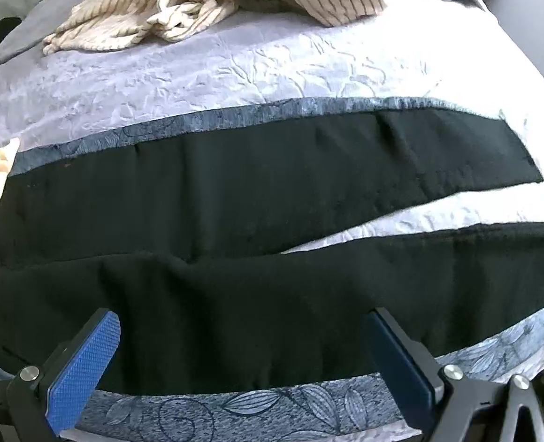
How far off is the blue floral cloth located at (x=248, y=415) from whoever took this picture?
In camera coordinates, the blue floral cloth located at (x=248, y=415) has a depth of 198 millimeters.
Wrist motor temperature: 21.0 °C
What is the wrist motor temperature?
The wrist motor temperature is 21.0 °C.
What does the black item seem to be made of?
Soft fabric
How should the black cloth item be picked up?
Pinch a layer of the fabric gently and lift it slowly so it doesn't snag or bunch up.
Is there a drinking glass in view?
No, there isn't.
